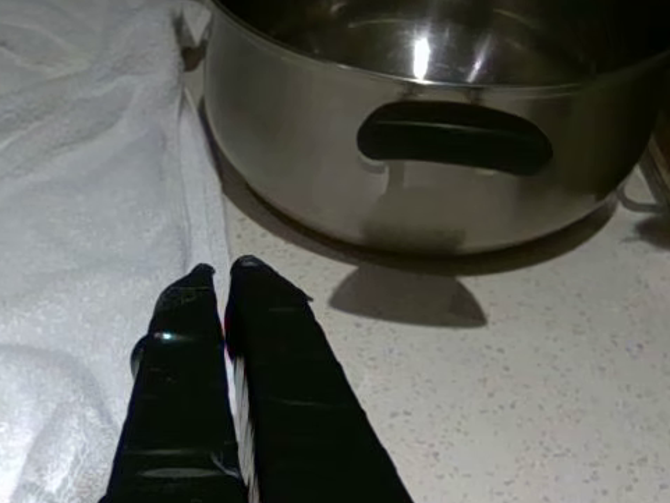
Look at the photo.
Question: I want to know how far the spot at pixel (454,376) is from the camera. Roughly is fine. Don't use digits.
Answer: seventeen inches

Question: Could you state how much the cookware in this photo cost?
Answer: Its cost cannot be determined from the photo.

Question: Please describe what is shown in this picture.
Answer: The picture shows a metal pot with a black handle on a pale speckled countertop, beside a white cloth, with two black gripper fingers in the foreground.

